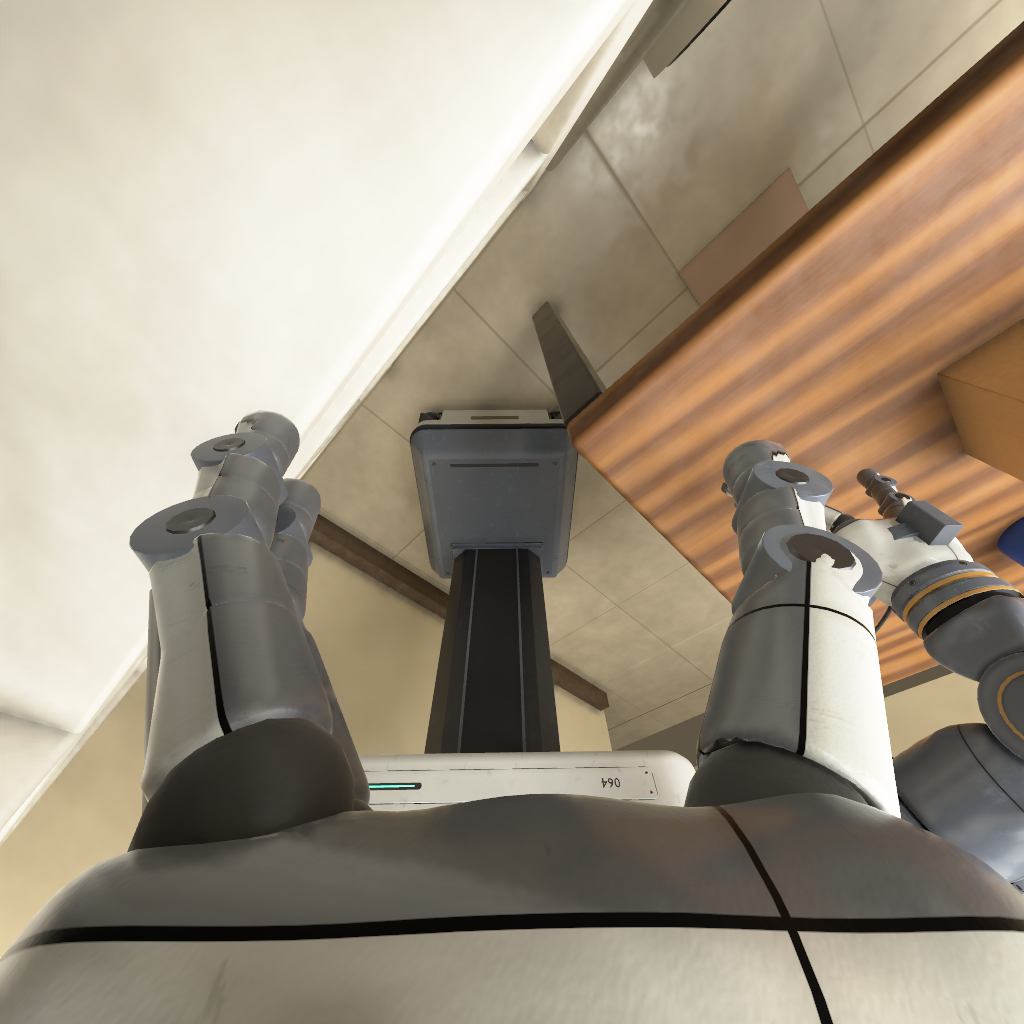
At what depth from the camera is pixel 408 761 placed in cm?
52.8

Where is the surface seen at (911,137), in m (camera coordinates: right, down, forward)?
(0.321, -0.301, 0.318)

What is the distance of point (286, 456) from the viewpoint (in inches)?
4.29

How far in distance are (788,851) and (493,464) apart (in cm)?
107.0

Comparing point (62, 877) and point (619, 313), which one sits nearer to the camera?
point (62, 877)

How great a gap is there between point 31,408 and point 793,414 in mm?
568

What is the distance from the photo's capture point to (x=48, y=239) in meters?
0.127

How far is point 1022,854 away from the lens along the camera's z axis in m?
0.212

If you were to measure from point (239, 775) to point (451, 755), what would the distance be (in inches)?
23.19

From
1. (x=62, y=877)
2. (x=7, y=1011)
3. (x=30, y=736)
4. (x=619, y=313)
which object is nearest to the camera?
(x=7, y=1011)

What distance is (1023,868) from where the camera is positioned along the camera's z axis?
21.5 cm

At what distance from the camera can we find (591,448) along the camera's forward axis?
44.7 centimetres

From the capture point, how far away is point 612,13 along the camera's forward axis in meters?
0.104

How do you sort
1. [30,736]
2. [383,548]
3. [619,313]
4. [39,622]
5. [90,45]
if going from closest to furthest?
[90,45], [39,622], [30,736], [619,313], [383,548]

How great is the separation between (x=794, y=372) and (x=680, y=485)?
157mm

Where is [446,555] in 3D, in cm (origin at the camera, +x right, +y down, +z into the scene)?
(-21.2, 14.1, 127.9)

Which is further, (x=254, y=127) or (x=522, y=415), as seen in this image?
(x=522, y=415)

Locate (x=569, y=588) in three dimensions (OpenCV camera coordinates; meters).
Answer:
(0.254, 0.337, 1.745)

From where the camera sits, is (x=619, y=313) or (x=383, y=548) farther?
(x=383, y=548)

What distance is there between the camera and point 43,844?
0.689 metres

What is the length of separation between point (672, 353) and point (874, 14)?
1098 mm

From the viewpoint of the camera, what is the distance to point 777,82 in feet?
2.800

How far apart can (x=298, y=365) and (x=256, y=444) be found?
7.0 centimetres
